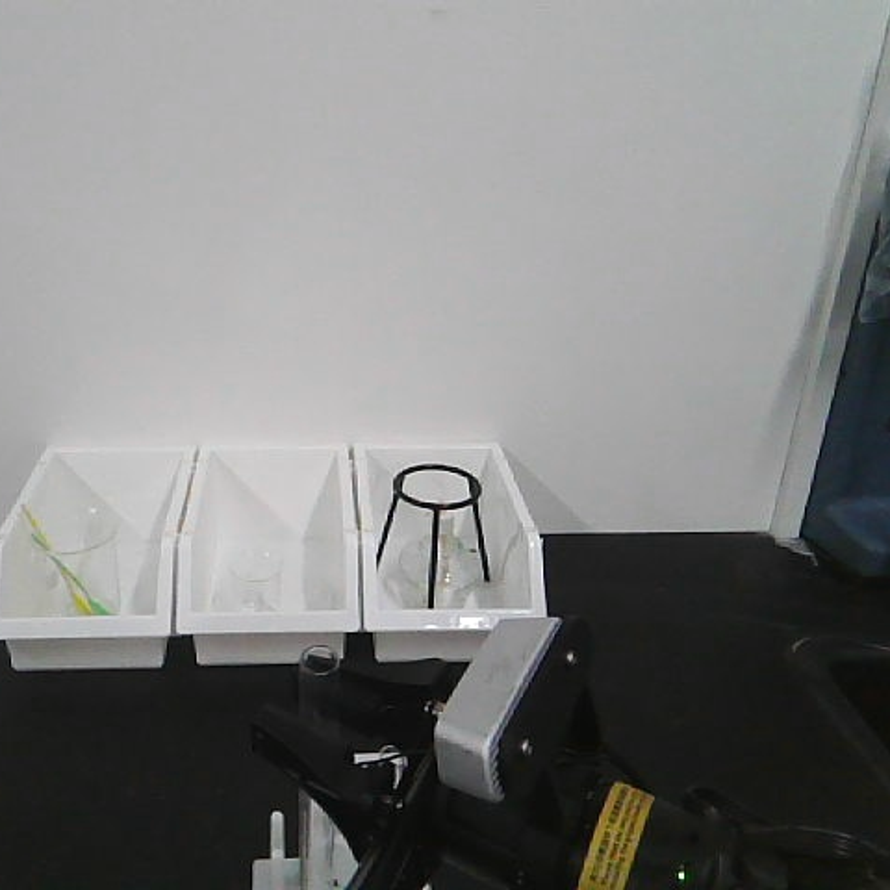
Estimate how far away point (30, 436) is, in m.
0.941
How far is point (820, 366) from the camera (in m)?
0.919
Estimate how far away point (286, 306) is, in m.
0.892
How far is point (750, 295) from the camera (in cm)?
90.5
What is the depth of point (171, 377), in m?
0.914
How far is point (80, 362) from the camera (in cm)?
90.2
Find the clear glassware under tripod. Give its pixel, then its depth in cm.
(403, 573), 92.0 cm
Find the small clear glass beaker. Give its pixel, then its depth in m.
(260, 572), 0.917 m
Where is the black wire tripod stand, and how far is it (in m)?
(438, 488), 0.958 m
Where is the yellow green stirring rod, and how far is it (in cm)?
(86, 601), 86.4 cm
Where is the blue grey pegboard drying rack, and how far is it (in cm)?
(864, 499), 95.7 cm
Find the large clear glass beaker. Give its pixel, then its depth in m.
(80, 542), 0.960 m
